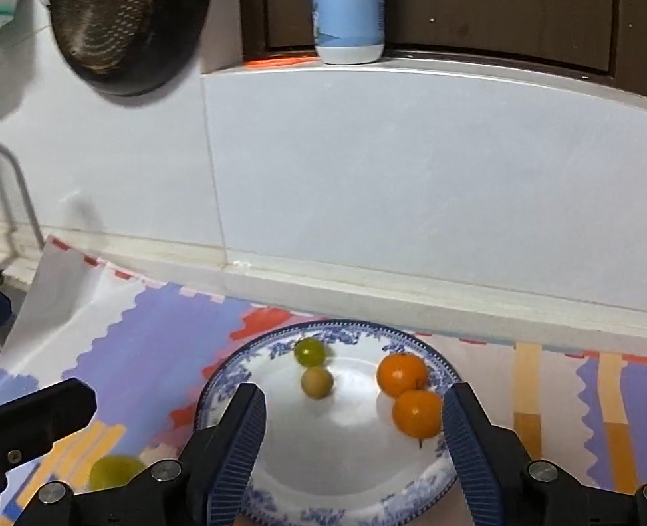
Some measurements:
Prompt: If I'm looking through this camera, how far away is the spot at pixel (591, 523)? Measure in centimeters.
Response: 5.6cm

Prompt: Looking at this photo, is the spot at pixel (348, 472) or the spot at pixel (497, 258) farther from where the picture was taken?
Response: The spot at pixel (497, 258)

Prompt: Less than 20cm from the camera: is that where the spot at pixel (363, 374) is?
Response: No

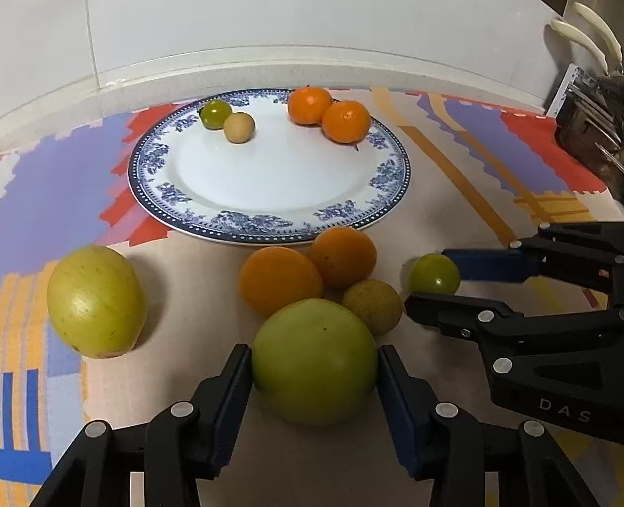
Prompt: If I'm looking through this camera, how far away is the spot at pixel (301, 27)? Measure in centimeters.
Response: 26.7cm

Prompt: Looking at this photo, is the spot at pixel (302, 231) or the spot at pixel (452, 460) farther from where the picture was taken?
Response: The spot at pixel (302, 231)

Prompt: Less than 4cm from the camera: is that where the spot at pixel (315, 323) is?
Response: No

